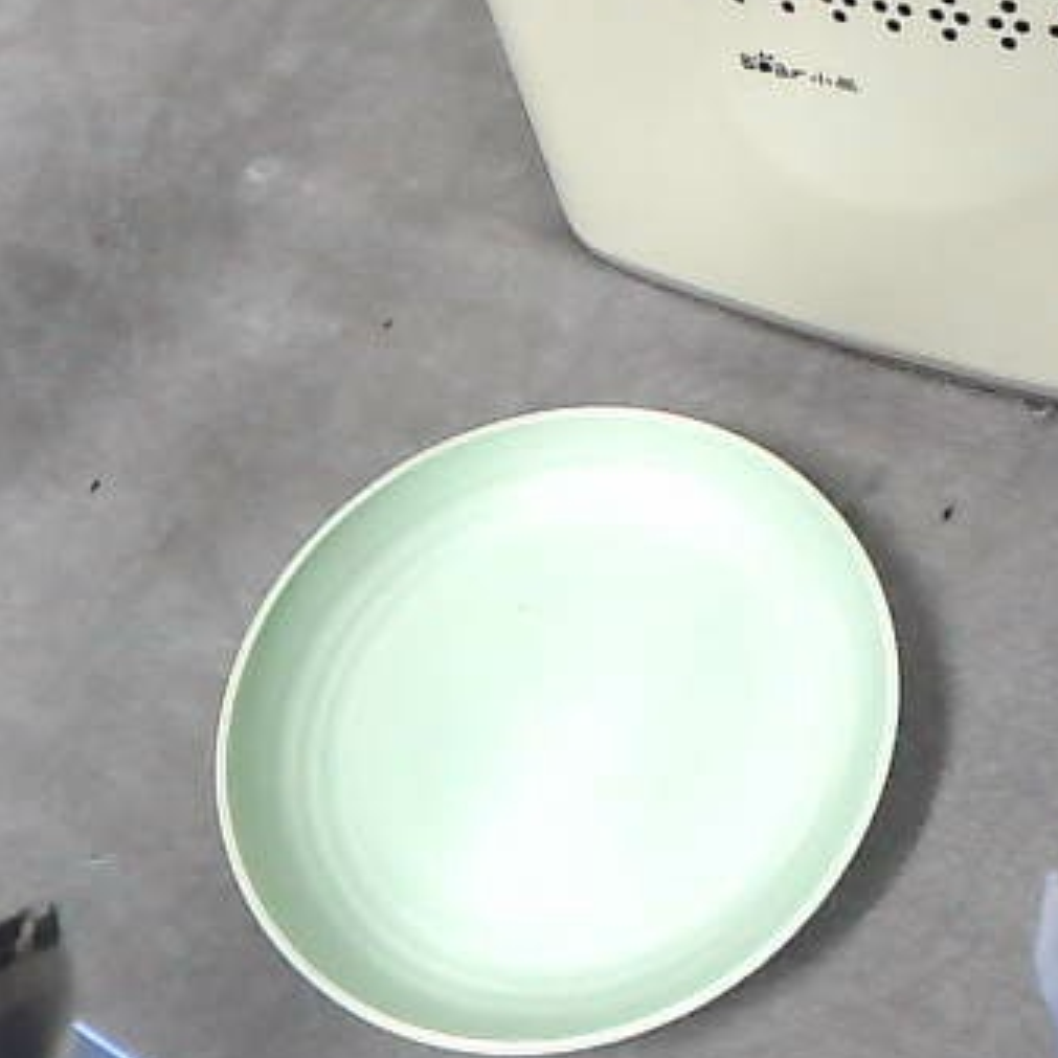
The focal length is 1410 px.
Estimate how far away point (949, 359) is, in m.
0.42
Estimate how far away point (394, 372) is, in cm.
50.2
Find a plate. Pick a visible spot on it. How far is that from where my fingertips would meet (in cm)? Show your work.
Where the fingertips would meet: at (567, 944), depth ~ 13.4 cm
Plate: at (554, 739), depth ~ 41.1 cm
Forward = object depth - fingertip depth = 41.1 - 13.4 = 27.7 cm
Right of the fingertips ~ -0.4 cm
Down from the fingertips ~ -0.6 cm
Straight-line distance = sqrt(forward**2 + right**2 + down**2) = sqrt(27.7**2 + (-0.4)**2 + (-0.6)**2) = 27.7 cm
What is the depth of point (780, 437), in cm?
44.6
